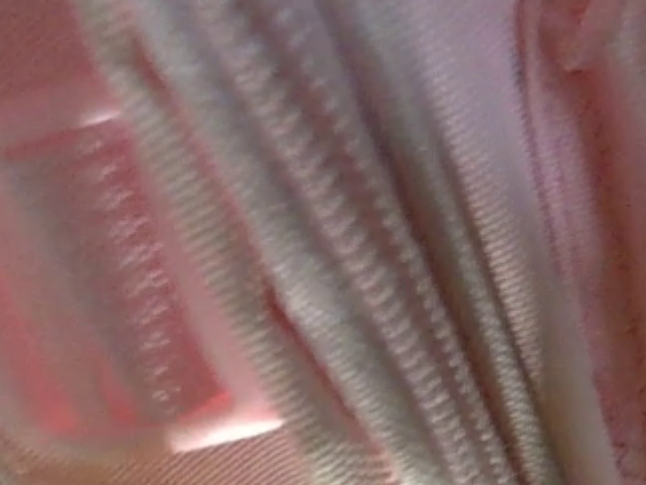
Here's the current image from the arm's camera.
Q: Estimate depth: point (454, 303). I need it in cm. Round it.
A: 8 cm
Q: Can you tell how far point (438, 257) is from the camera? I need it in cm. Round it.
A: 8 cm
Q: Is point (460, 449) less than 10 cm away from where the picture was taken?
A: yes
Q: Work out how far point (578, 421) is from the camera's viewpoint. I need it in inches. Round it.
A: 3 in
